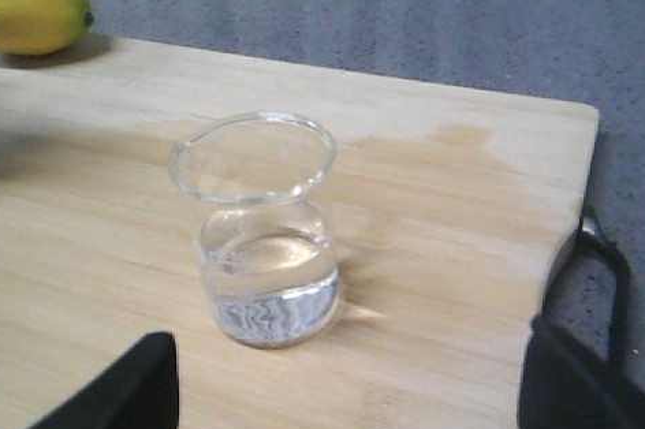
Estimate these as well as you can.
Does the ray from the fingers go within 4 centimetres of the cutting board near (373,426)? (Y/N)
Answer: N
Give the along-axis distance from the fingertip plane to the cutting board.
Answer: 5.3 centimetres
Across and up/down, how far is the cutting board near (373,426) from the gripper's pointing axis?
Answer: right by 0.4 centimetres / down by 5.6 centimetres
